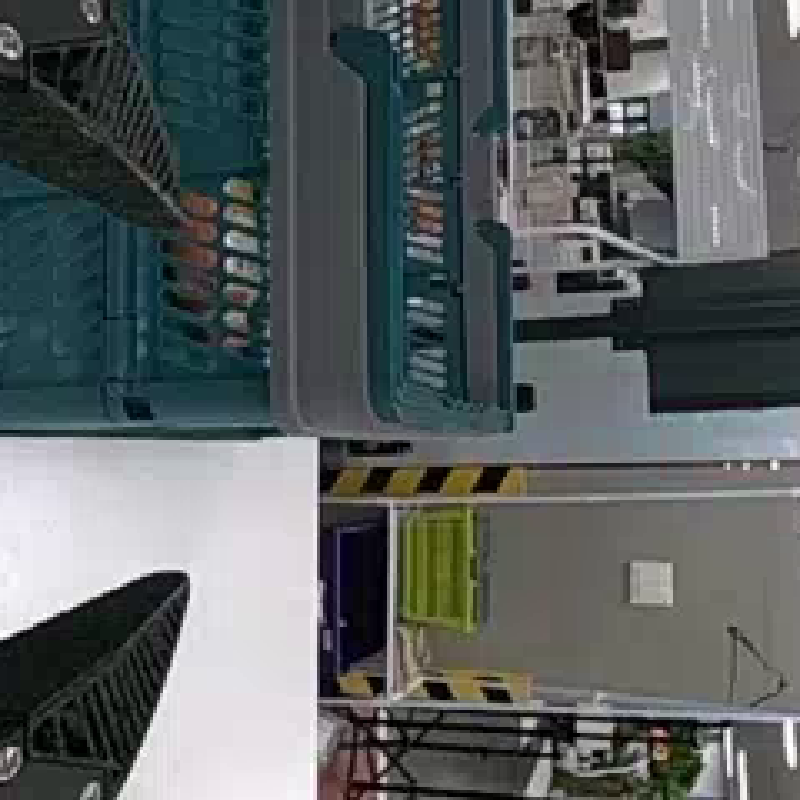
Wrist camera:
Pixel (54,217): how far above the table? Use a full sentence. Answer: Pixel (54,217) is 0.058 metres above the table.
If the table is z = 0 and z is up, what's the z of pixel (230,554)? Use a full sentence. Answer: Pixel (230,554) is 0.000 metres above the table.
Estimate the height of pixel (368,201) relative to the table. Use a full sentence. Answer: Pixel (368,201) is 0.239 metres above the table.
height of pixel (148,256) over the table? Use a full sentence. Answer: Measured up from the table, pixel (148,256) is at 0.119 metres.
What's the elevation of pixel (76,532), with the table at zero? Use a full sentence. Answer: Measured up from the table, pixel (76,532) is at 0.000 metres.
